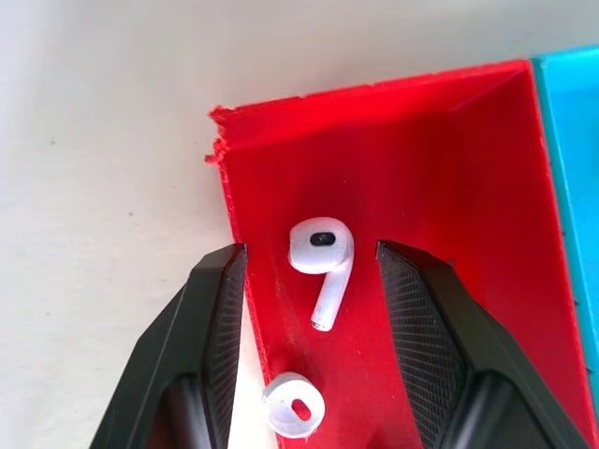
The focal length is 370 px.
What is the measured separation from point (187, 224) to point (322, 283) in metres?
0.05

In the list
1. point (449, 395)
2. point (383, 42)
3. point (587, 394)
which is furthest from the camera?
point (383, 42)

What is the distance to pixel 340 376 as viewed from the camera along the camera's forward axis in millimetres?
122

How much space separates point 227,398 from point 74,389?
0.287 ft

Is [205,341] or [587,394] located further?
[587,394]

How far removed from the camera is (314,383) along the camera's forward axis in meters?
0.12

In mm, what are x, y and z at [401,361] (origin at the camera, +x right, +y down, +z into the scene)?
(25, 32, 84)

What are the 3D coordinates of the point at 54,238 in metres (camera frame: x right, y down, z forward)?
(-0.081, 0.005, 0.125)

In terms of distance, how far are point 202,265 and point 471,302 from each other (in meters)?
0.05

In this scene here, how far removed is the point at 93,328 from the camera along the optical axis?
4.97 inches

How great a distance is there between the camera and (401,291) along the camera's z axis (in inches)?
3.33

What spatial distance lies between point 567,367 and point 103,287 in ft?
0.47

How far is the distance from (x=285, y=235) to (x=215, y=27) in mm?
74

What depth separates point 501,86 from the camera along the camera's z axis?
10.1 centimetres

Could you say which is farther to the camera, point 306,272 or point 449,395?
point 306,272

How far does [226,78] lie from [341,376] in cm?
10.7

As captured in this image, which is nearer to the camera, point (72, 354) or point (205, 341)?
point (205, 341)

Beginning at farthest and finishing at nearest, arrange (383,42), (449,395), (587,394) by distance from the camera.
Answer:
(383,42)
(587,394)
(449,395)

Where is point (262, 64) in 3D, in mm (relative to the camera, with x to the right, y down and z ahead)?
(-11, -53, 123)

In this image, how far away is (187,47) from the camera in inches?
4.86

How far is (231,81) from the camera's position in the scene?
123mm

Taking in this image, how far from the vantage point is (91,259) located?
0.12 m

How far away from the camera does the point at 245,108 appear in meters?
0.09
